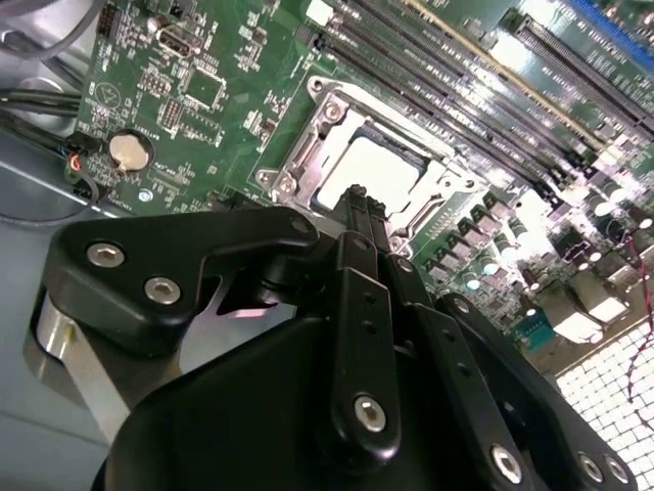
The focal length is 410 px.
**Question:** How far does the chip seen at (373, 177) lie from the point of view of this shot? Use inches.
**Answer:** 8.1 inches.

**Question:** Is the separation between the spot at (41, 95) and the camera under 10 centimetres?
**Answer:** No.

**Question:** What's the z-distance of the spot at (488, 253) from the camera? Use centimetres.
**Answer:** 23.9 centimetres.

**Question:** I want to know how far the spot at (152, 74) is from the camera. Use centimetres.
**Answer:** 19.0 centimetres.

